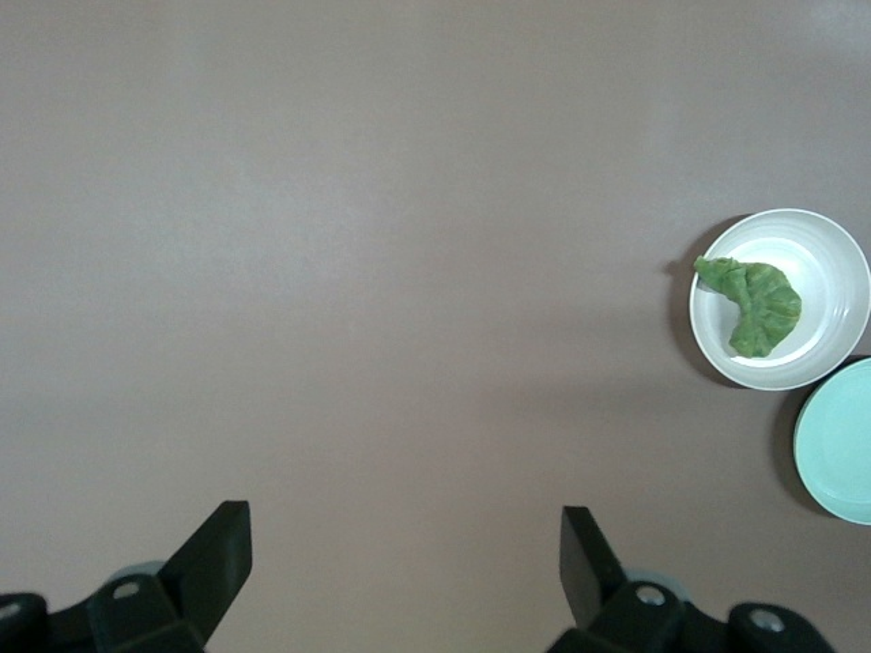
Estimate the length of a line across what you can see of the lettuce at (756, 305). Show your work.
Actual size ≈ 11.4 cm
Edge pixels: (731, 258), (777, 345)
Size in pixels = √((777 − 731)² + (345 − 258)²) = 98 px
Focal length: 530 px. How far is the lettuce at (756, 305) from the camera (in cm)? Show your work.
Depth = focal length × actual size / size in pixels = 530 × 11.4 / 98 = 61.7 cm
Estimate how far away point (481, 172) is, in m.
0.580
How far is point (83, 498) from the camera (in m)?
0.628
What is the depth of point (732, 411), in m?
0.610
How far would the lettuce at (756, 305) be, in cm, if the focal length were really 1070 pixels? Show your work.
Depth = focal length × actual size / size in pixels = 1070 × 11.4 / 98 = 124.5 cm
